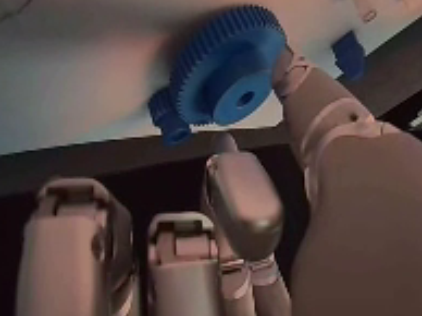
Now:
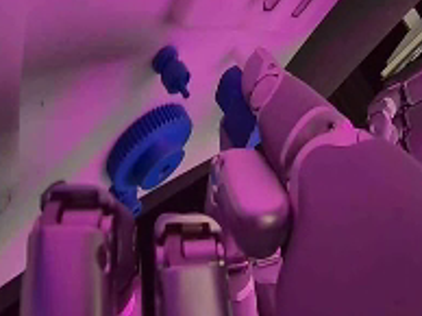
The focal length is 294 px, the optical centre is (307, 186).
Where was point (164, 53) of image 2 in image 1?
out of view
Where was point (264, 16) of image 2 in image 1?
out of view
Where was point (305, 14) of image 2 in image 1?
out of view
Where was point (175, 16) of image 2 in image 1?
out of view
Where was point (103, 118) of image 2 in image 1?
out of view
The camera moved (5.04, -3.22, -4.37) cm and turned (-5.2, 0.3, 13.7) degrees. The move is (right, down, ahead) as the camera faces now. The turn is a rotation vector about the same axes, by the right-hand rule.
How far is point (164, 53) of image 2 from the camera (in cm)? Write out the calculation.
In image 1: out of view, so can't triangulate
Depth by eye ~ 12.3 cm
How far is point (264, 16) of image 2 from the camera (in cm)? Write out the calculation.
In image 1: out of view, so can't triangulate
Depth by eye ~ 15.9 cm
